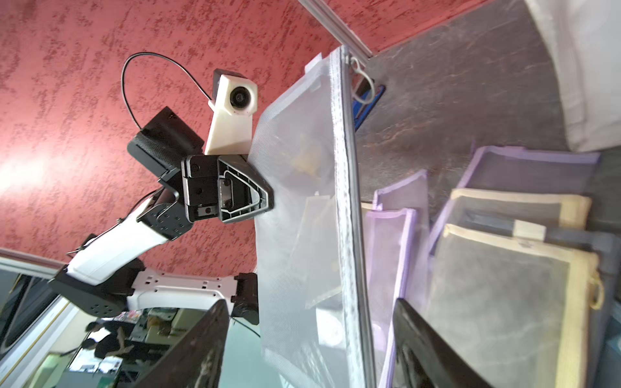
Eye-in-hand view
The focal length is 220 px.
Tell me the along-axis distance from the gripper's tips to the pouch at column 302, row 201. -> Approx. 3.1 in
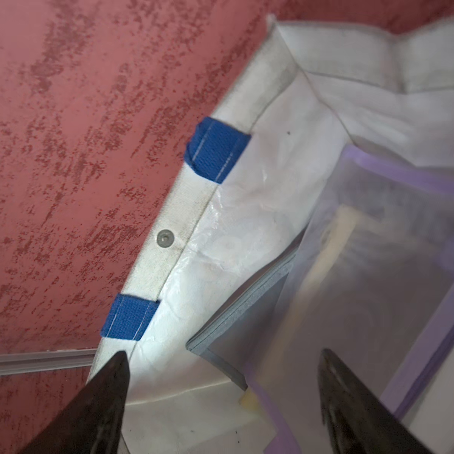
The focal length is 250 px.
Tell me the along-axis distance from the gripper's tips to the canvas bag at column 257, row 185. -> Approx. 5.0 in
